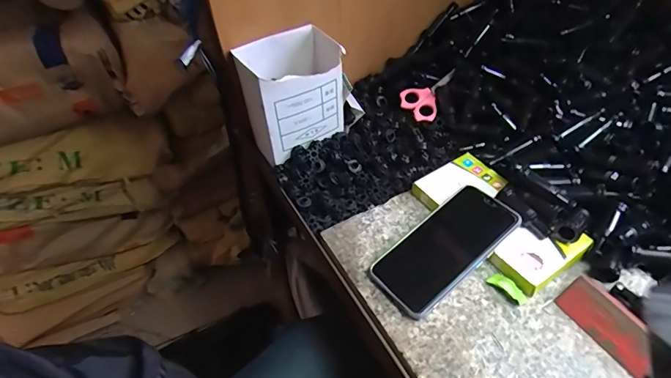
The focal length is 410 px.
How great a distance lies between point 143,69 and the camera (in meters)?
0.894

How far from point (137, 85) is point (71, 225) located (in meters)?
0.474

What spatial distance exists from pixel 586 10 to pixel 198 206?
42.49 inches

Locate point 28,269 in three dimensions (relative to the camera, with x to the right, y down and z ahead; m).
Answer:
(-0.843, 0.222, 1.118)

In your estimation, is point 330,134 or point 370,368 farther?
point 330,134

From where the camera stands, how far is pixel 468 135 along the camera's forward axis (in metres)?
0.567

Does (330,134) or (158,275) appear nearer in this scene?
(330,134)

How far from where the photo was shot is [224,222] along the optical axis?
52.22 inches

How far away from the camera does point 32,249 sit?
108.5 cm

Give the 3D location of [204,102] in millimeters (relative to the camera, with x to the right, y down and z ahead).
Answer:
(-317, -209, 983)

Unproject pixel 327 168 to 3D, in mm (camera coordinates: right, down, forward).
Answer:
(-11, -28, 551)

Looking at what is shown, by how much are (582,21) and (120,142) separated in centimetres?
96.5

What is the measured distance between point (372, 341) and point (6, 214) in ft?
3.249

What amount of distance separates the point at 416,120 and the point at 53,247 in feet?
3.474

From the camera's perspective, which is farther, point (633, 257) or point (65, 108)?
point (65, 108)

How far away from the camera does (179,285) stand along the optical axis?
4.507 feet

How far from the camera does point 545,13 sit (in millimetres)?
626

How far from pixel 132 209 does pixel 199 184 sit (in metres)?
0.191

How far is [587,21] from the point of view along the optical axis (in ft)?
1.940

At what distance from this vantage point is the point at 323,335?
1.701 feet

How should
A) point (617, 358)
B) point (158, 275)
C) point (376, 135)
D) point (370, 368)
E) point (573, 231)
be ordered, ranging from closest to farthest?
point (617, 358) → point (573, 231) → point (370, 368) → point (376, 135) → point (158, 275)

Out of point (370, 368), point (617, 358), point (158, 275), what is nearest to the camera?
point (617, 358)

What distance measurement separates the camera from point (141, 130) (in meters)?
0.976
